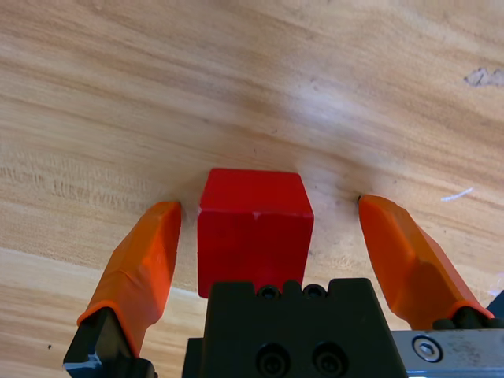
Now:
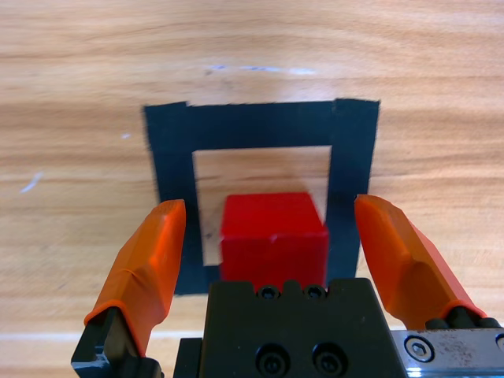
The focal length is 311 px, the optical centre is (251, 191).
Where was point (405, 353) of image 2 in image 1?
on the gripper
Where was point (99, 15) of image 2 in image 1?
out of view
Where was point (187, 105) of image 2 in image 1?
out of view
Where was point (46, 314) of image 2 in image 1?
hidden
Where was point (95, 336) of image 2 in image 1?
on the gripper
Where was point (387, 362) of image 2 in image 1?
on the gripper
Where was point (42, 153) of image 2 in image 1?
[490, 173]
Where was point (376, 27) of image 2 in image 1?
out of view
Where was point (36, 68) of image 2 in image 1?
out of view
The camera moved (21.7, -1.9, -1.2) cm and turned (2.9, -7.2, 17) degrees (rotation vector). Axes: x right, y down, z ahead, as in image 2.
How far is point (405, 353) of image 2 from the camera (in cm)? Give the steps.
Same point in image 1: it moves with the camera, so can't triangulate
Depth ~ 6.5 cm
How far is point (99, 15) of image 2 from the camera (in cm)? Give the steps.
Same point in image 1: out of view, so can't triangulate
Depth ~ 12.0 cm
